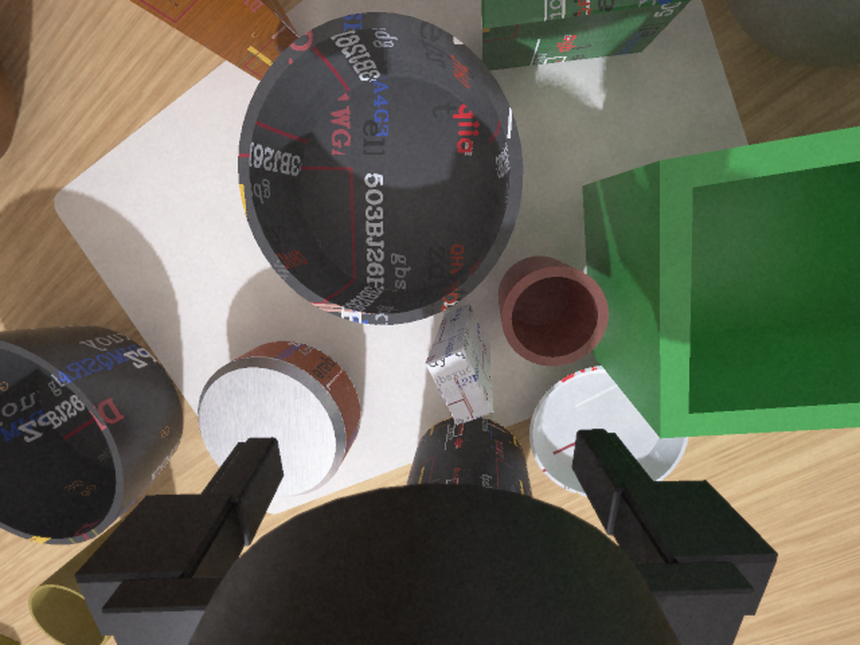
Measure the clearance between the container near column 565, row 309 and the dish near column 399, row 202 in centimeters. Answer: 1.1
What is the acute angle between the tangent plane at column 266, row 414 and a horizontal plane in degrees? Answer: 0
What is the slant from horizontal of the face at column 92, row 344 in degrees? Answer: 79
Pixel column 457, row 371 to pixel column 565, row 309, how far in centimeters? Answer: 8.8
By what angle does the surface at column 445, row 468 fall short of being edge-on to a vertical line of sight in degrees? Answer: 0
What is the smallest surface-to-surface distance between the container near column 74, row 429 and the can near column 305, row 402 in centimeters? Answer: 3.2
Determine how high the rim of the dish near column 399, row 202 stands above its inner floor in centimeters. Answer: 3.9
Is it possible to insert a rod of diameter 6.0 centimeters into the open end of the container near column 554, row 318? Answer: no
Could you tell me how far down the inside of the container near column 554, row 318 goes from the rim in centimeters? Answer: 4.6
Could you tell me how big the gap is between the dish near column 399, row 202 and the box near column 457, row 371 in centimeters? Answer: 1.0
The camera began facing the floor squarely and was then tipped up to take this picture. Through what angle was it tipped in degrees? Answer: 17
